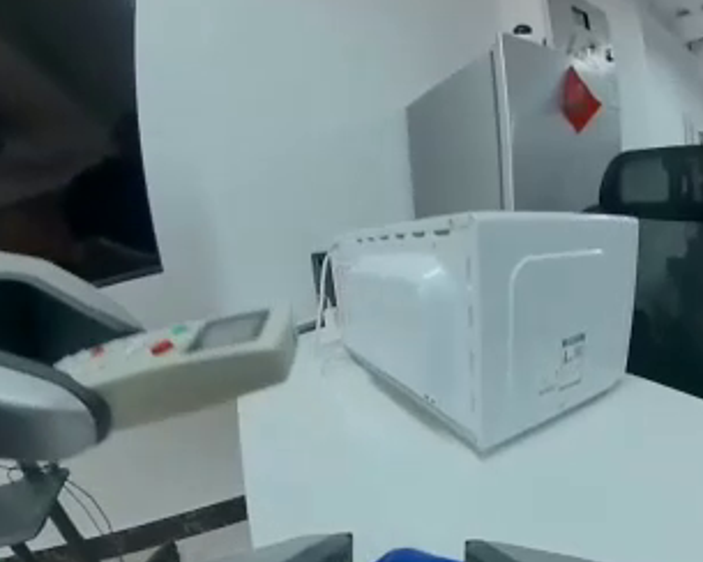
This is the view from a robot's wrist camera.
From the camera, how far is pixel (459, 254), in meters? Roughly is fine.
Pixel (459, 254) sits about 0.32 meters away.

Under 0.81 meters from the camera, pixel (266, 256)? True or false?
False.

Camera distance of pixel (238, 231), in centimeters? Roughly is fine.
About 117 centimeters from the camera.

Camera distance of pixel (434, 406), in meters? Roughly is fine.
Its depth is about 0.40 meters.

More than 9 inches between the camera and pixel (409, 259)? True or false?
True.

